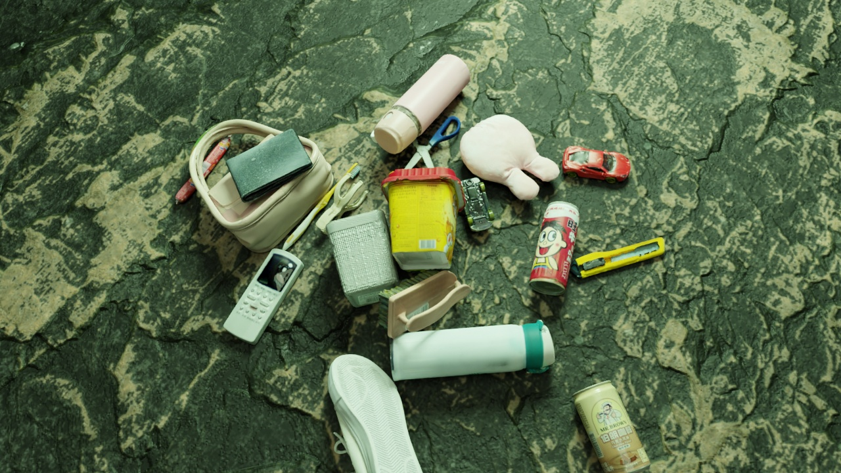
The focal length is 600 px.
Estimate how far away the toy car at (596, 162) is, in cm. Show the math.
Edges: (562, 159), (630, 169)
True span across the line of sight ~ 11.0 cm
Span in pixels = sqrt((630 - 562)**2 + (169 - 159)**2) = 69 px
Distance = focal length * true span / span in pixels = 600 * 11.0 / 69 = 95.7 cm
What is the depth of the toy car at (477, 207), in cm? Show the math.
Edges: (469, 178), (484, 230)
True span across the line of sight ~ 8.5 cm
Span in pixels = sqrt((484 - 469)**2 + (230 - 178)**2) = 54 px
Distance = focal length * true span / span in pixels = 600 * 8.5 / 54 = 94.4 cm
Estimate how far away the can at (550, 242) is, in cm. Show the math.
Edges: (564, 201), (545, 294)
True span across the line of sight ~ 14.1 cm
Span in pixels = sqrt((564 - 545)**2 + (294 - 201)**2) = 95 px
Distance = focal length * true span / span in pixels = 600 * 14.1 / 95 = 89.1 cm
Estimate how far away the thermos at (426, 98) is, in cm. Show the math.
Edges: (379, 146), (463, 62)
True span across the line of sight ~ 19.9 cm
Span in pixels = sqrt((463 - 379)**2 + (146 - 62)**2) = 119 px
Distance = focal length * true span / span in pixels = 600 * 19.9 / 119 = 100.3 cm
